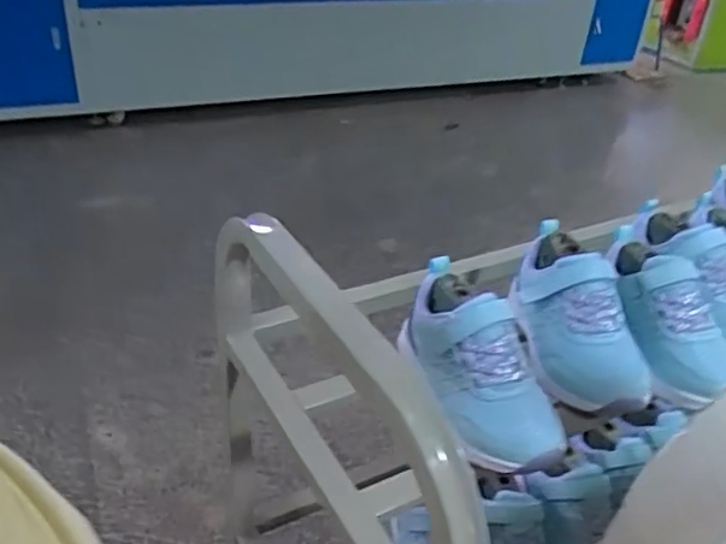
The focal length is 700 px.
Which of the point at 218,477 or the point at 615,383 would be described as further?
the point at 218,477

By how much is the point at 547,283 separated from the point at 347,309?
222 mm

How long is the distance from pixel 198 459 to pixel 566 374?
148.6 cm

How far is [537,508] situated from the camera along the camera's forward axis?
613 mm

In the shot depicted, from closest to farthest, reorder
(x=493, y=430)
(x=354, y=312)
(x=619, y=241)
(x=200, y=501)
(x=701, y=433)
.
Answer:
(x=701, y=433), (x=354, y=312), (x=493, y=430), (x=619, y=241), (x=200, y=501)

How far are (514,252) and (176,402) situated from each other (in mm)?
1546

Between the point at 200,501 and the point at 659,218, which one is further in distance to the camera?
the point at 200,501

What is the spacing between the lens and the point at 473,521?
33.0 centimetres

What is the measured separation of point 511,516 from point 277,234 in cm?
34.1

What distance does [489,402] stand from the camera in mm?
436

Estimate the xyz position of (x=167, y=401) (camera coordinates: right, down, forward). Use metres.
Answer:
(-0.557, 0.370, 1.991)

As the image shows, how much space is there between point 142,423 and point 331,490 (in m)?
1.581

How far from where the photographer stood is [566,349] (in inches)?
19.55

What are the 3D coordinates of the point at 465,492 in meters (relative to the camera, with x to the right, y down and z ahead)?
(0.048, 0.105, 0.331)

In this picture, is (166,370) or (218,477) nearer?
(218,477)

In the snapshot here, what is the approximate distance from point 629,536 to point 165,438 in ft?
5.584

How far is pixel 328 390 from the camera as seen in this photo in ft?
1.583

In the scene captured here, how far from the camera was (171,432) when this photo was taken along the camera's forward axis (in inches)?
72.84

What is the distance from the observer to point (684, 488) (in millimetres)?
271

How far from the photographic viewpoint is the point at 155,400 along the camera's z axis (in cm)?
200.1

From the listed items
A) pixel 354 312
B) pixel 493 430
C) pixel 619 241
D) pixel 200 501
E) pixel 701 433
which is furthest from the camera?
pixel 200 501

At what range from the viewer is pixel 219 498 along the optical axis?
5.646 ft

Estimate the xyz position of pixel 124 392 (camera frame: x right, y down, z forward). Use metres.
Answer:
(-0.701, 0.356, 2.051)
